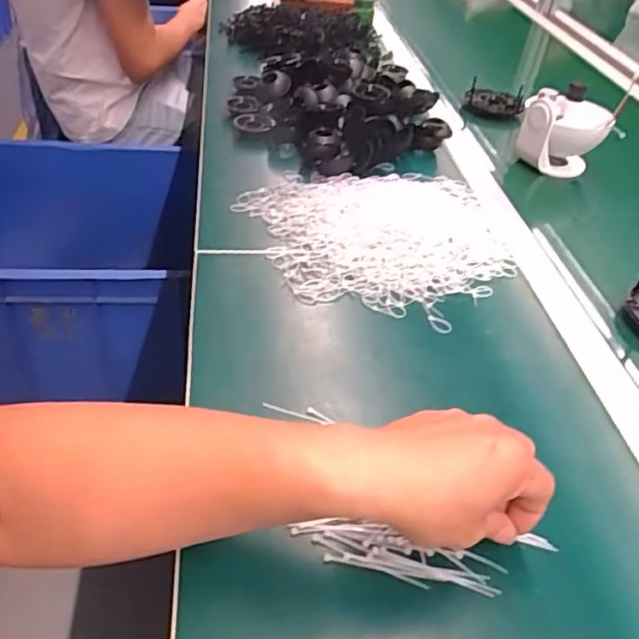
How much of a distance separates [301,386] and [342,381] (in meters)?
0.036

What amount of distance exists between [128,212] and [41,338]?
0.471 meters

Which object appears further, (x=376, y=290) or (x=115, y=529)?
(x=376, y=290)

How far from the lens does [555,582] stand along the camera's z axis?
39.6cm

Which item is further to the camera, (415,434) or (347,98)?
(347,98)

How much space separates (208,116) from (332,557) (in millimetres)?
685

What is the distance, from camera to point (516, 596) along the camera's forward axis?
38.6 centimetres

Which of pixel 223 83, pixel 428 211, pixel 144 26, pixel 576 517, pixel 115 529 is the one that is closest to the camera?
pixel 115 529

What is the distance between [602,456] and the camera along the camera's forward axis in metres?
0.476

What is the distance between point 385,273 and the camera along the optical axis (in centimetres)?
62.3

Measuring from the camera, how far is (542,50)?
5.337 feet

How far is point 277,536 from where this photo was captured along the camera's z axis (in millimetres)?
405

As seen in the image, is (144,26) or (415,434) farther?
(144,26)

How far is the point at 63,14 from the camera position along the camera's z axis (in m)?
1.118

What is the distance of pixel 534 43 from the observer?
5.297 feet

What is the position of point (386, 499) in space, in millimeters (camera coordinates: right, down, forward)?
(35, 95, 327)

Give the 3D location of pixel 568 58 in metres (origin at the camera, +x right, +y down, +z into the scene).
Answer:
(0.661, -0.693, 1.648)

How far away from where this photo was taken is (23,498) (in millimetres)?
323

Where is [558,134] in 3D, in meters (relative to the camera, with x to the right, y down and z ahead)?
(0.320, -0.248, 0.828)

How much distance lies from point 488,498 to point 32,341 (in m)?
0.777

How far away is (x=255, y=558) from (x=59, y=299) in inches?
24.29

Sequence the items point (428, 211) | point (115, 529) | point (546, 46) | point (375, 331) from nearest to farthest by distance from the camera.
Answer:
point (115, 529), point (375, 331), point (428, 211), point (546, 46)

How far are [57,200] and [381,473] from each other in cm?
114.1
